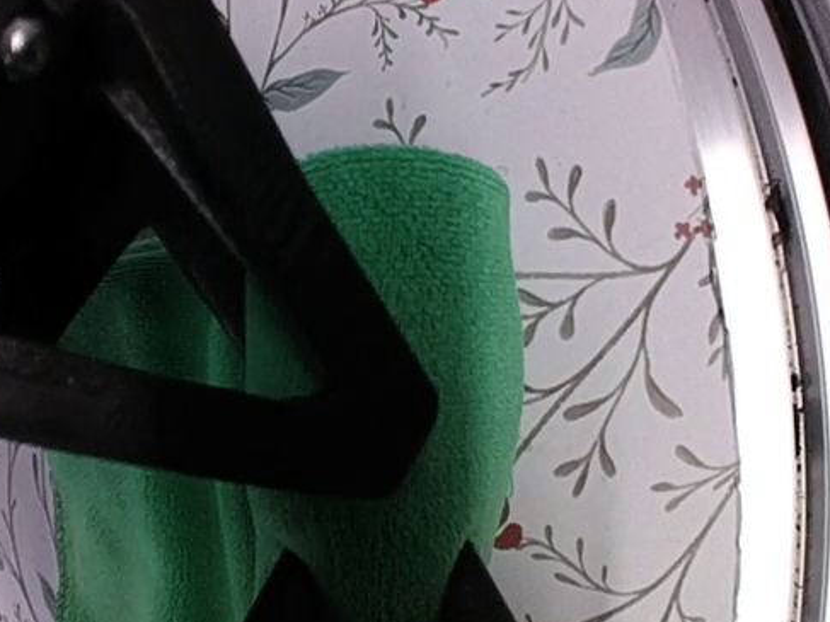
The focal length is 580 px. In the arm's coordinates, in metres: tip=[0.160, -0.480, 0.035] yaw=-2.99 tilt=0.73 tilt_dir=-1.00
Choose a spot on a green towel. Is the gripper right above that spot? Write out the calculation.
Green towel: pixel (166, 556)
Going straight down, the gripper lands at: (380, 564)
Offset right in the image ≈ -0.057 m
Offset up in the image ≈ -0.009 m
Image right, in the arm's axes = (cos(yaw), sin(yaw)) = (cos(-2.99), sin(-2.99)) = (-0.989, -0.151)
Image up, in the arm's axes = (-sin(yaw), cos(yaw)) = (0.151, -0.989)
Move = offset right · image right + offset up · image up = -0.057 · (-0.989, -0.151) + (-0.009) · (0.151, -0.989) = (0.055, 0.018) m
Target = tip + move = (0.160, -0.480) + (0.055, 0.018) = (0.215, -0.462) m
Distance to move = √(0.055² + 0.018²) = 0.058 m
Lined up (within 0.02 m)? 0.058 ≥ 0.02, so no
